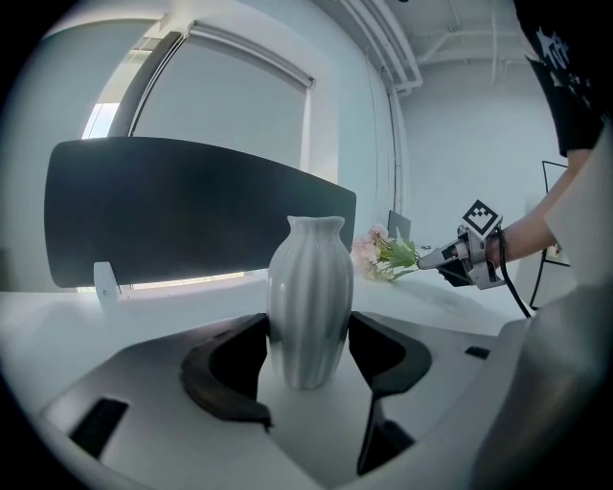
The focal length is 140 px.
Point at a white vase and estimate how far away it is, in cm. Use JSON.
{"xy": [311, 269], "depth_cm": 6.9}
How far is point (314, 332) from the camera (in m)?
0.068
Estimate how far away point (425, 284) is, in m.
0.293
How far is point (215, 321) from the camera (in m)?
0.148
